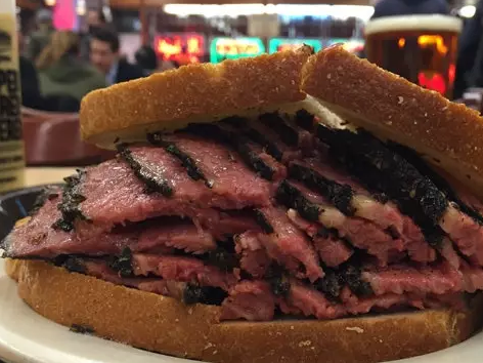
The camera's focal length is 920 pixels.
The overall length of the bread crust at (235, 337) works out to 0.150 m.
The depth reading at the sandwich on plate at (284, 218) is 0.304 m.
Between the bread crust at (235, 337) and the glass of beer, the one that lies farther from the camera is the glass of beer.
